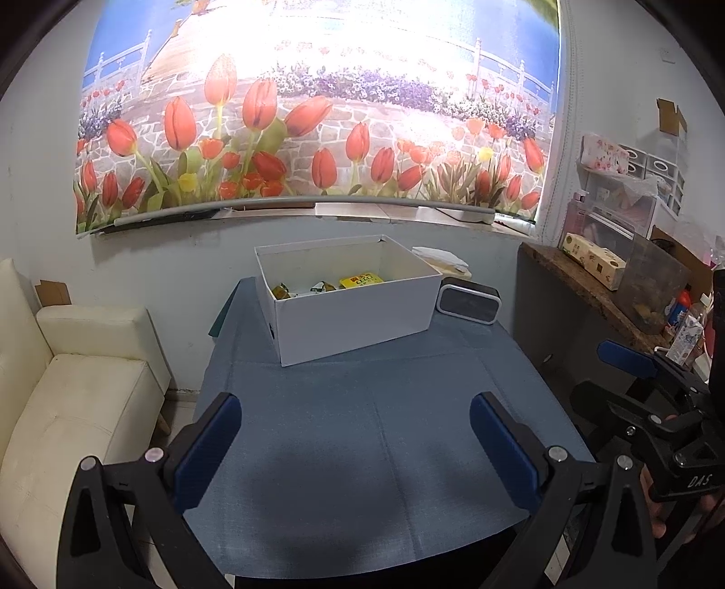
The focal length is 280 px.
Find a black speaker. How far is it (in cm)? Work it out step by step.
Position in the image: (469, 301)
Edges: (464, 319), (474, 281)
Apparent size = √((474 − 464)² + (319 − 281)²) = 39 px
True size ≈ 8.2 cm
Depth = focal length × true size ÷ apparent size = 280 × 8.2 ÷ 39 = 58.9 cm
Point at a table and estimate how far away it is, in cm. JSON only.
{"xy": [363, 453], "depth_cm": 30.6}
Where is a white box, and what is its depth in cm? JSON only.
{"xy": [349, 313], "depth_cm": 41.1}
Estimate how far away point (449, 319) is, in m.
0.563
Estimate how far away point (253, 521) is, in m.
0.216
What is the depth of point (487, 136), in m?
0.607
